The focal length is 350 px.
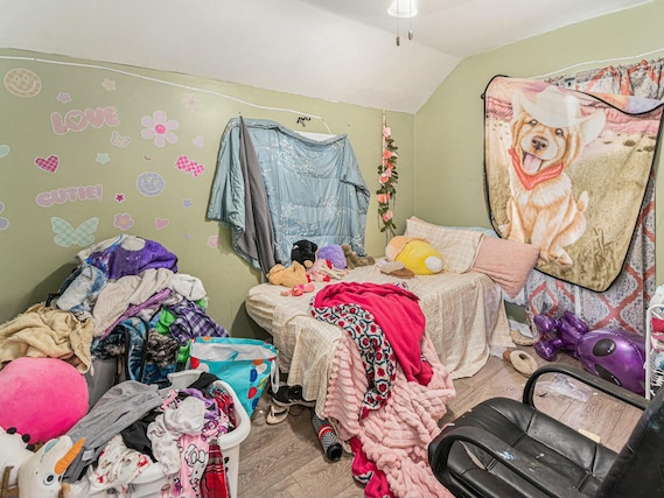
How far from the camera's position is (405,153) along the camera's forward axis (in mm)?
3842

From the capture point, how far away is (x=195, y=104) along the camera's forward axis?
93.5 inches

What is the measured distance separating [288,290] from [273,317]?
0.94 feet

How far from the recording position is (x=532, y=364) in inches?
103

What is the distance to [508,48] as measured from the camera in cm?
312

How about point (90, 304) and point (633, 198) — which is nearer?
point (90, 304)

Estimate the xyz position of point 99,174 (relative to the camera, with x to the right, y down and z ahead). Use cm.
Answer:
(-141, -45, 207)

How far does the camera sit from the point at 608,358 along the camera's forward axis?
2.33m

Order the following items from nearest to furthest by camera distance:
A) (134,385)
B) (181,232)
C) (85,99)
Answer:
1. (134,385)
2. (85,99)
3. (181,232)

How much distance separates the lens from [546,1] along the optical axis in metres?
2.43

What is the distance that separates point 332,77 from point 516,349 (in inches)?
107

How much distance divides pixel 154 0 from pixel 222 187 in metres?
1.12

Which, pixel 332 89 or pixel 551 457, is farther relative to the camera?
pixel 332 89

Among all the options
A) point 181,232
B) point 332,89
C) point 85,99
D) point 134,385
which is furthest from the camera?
point 332,89

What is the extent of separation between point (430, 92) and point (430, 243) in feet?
5.18

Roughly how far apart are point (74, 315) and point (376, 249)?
105 inches

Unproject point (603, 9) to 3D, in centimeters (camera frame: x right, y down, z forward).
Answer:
(192, -170, 257)

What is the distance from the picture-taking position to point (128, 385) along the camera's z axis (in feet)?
5.30

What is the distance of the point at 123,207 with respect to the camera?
7.10ft

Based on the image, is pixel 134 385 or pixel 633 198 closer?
pixel 134 385

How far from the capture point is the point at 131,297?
71.5 inches

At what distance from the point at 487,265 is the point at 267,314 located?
6.25ft

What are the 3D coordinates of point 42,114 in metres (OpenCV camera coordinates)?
(-1.59, -0.74, 1.85)
